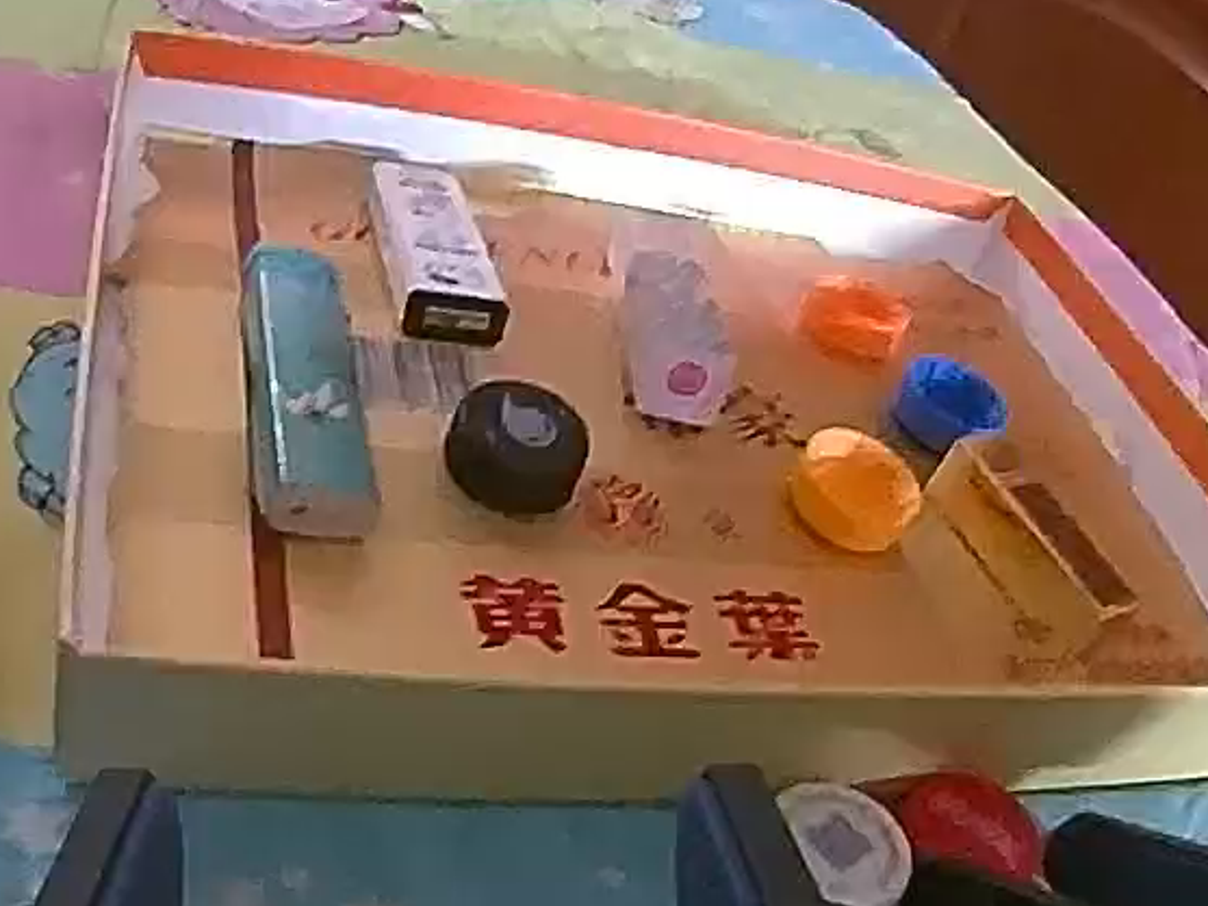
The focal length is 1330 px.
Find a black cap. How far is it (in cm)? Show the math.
Position in the image: (517, 441)
Endpoints: (450, 419), (579, 474)
Size in the image = sqrt((579 - 450)**2 + (474 - 419)**2) = 140 px
Physical size ~ 2.9 cm
Depth = focal length * physical size / size in the image = 1330 * 2.9 / 140 = 27.6 cm
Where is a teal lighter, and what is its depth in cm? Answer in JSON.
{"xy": [313, 480], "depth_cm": 25.2}
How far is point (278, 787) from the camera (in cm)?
20.9
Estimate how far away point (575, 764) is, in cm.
21.6
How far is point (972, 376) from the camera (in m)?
0.348
